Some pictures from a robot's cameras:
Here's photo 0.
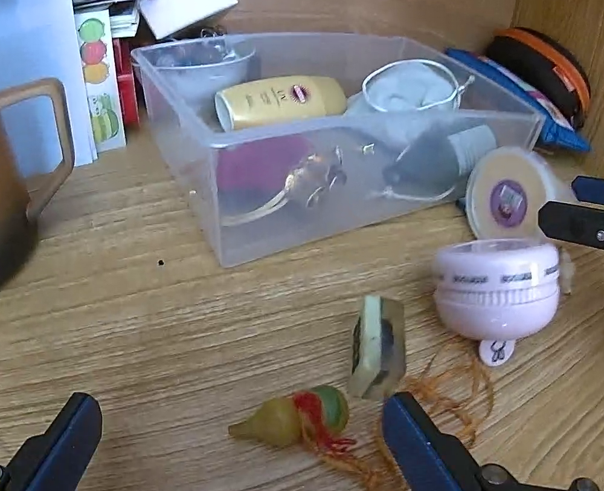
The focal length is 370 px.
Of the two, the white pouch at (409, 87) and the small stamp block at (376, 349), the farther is the white pouch.
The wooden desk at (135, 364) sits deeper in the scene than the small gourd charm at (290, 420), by 20 millimetres.
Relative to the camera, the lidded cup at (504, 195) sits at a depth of 204 millimetres.
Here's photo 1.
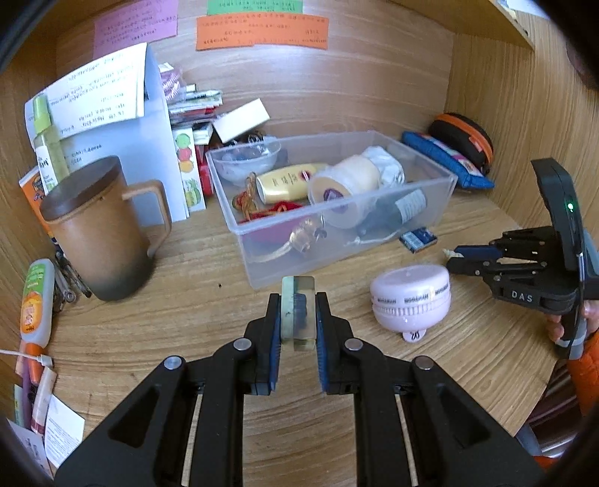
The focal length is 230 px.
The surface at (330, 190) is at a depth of 227 millimetres.
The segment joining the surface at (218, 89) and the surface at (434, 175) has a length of 334 millimetres.
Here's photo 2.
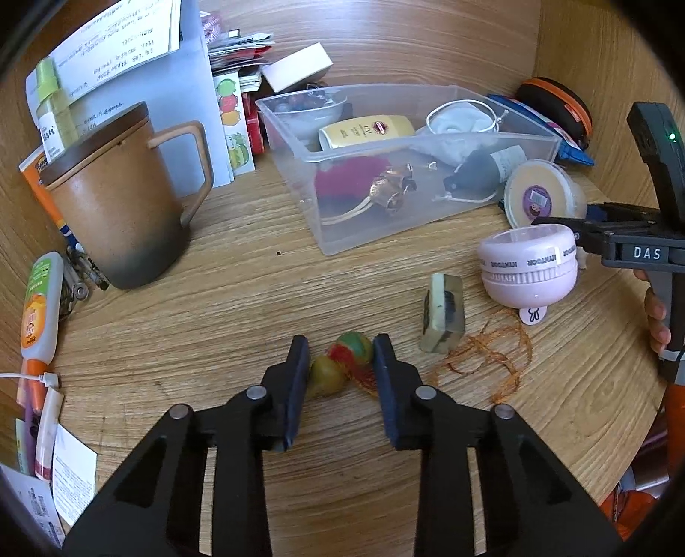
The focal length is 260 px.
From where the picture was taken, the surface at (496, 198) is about 204 millimetres away.
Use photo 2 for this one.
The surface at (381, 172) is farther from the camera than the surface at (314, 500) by 49 millimetres.
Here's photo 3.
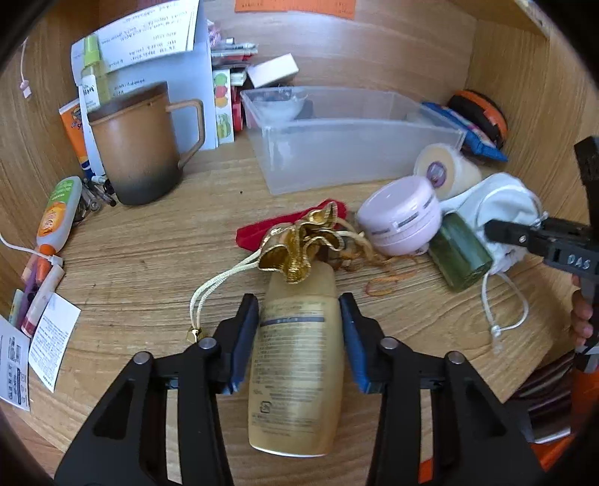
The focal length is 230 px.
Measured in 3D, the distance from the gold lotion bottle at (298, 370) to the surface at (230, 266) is 97 millimetres.
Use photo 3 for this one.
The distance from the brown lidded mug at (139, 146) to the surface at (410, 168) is 291 millimetres.
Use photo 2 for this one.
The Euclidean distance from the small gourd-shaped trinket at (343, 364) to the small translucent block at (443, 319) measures 50 millimetres.
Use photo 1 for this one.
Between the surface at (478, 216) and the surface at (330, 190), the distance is 287 millimetres.
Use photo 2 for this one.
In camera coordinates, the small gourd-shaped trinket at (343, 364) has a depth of 111 millimetres.
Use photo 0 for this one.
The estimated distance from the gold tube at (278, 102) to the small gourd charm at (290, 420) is 223 millimetres.
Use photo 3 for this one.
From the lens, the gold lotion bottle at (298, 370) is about 83 millimetres away.
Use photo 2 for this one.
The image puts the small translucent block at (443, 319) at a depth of 113 millimetres.
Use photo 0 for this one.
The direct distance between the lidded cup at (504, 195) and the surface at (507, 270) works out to 100 millimetres.
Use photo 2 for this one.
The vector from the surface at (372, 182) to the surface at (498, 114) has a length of 228 millimetres.
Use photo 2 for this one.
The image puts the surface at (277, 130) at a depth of 138 millimetres.
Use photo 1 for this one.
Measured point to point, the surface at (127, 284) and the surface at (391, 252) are 268 millimetres apart.
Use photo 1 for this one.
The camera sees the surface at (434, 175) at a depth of 247 millimetres.
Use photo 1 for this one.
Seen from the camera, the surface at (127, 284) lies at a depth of 166 millimetres.
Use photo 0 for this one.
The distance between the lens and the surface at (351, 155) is 163 millimetres.
